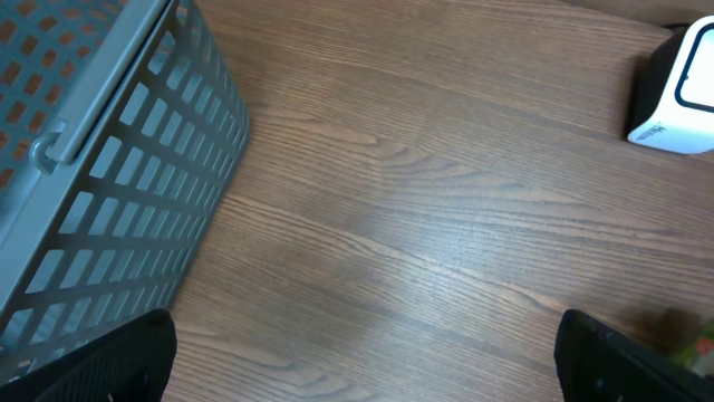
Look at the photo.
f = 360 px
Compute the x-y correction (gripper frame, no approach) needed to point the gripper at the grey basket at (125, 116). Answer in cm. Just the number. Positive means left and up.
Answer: 14.1, 2.2
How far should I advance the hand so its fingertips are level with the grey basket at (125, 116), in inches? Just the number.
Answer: 5.8
